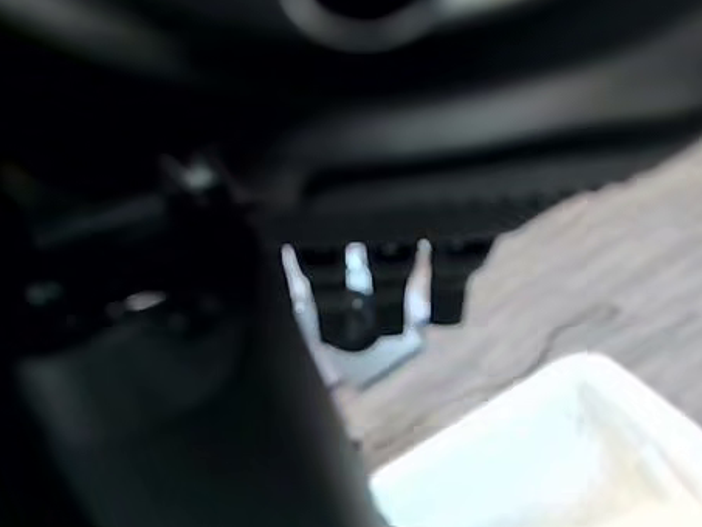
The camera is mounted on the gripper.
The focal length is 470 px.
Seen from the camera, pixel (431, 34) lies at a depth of 47 mm.
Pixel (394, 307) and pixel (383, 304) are 3 mm apart.
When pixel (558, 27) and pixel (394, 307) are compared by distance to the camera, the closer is pixel (558, 27).
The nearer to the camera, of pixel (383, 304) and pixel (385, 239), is pixel (385, 239).
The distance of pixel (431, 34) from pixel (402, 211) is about 21 mm.
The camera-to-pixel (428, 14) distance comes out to 46 mm.
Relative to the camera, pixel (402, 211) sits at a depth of 62 mm.
